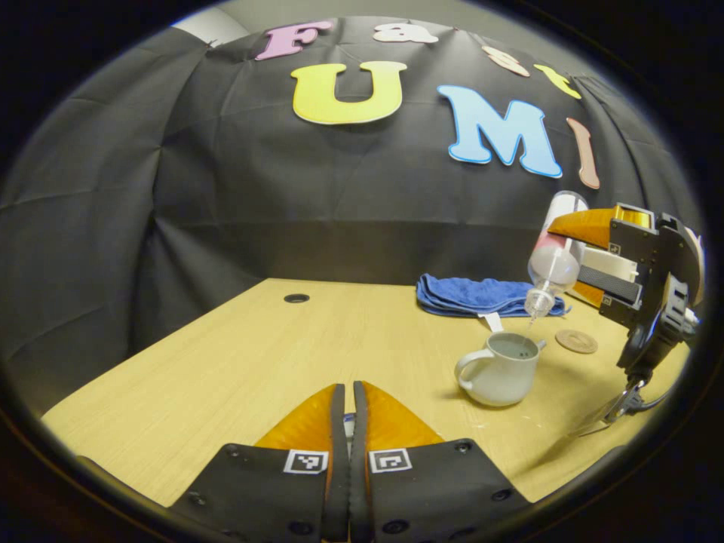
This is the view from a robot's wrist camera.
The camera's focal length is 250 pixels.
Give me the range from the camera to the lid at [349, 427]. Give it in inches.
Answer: Roughly 3.3 in.
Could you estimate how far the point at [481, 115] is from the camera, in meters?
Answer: Its depth is about 0.506 m.
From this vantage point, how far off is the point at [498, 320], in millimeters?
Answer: About 395 mm.
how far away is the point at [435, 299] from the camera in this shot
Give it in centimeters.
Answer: Roughly 47.5 cm.
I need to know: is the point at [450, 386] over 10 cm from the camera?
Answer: Yes
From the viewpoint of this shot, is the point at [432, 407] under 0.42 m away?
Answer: Yes
